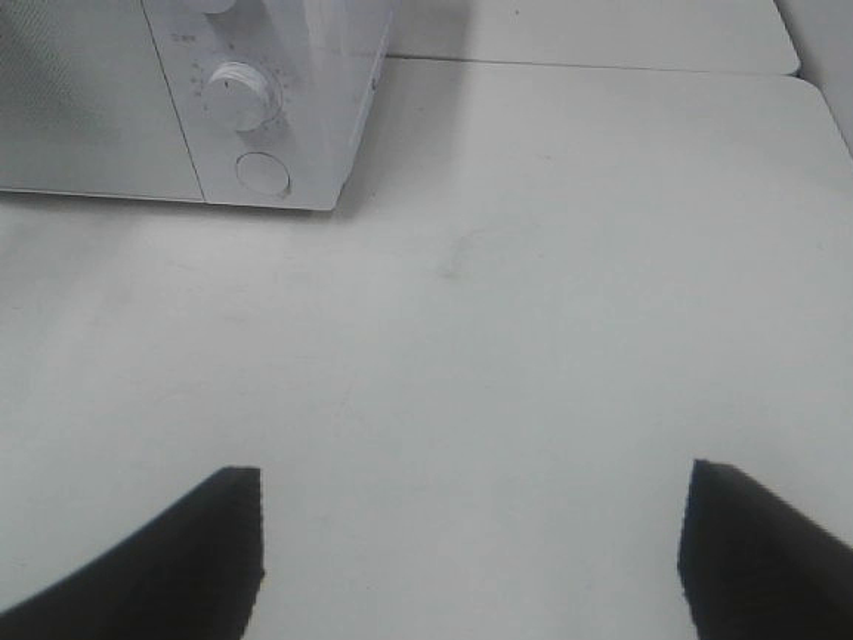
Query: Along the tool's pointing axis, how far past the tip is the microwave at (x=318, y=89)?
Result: Roughly 37cm ahead of the tips.
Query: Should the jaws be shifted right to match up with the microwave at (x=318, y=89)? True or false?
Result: false
